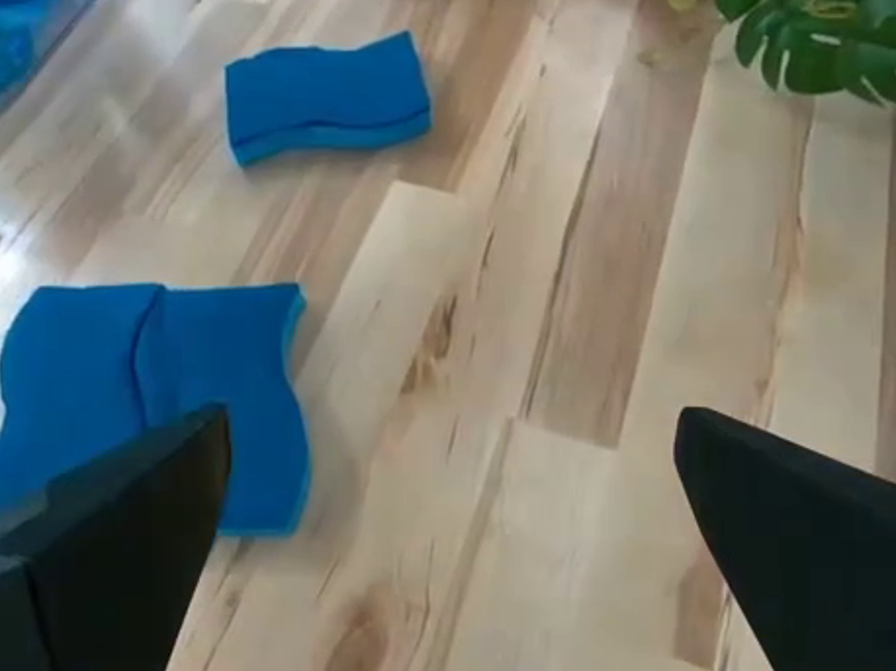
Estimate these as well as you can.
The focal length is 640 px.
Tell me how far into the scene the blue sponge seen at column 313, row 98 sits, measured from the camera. 331 mm
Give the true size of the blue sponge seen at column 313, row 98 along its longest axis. 105 mm
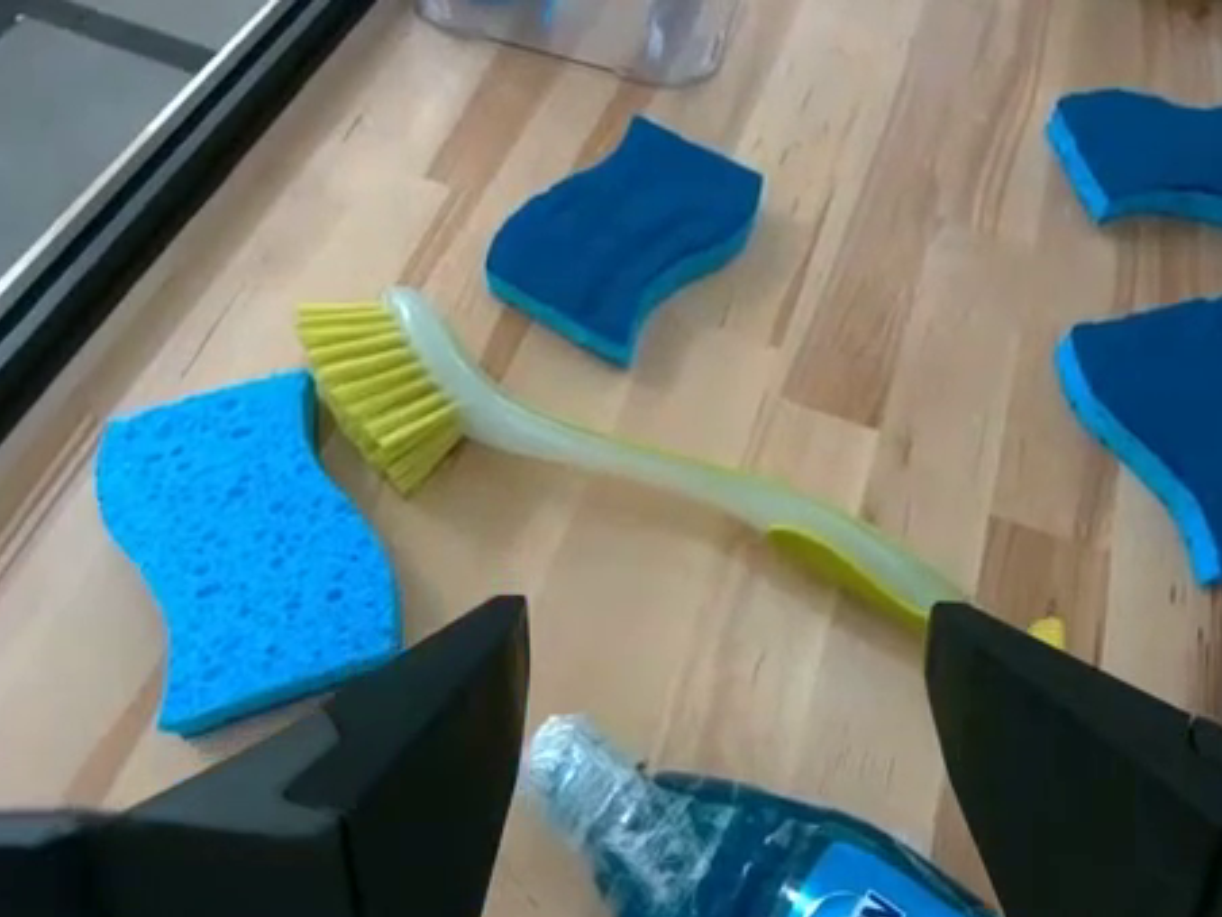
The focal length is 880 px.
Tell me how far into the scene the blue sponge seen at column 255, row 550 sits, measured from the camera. 261 mm
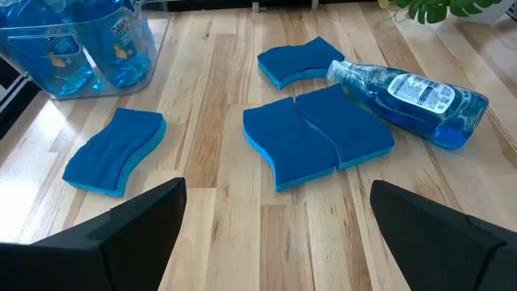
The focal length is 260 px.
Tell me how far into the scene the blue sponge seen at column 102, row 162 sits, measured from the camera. 272 mm
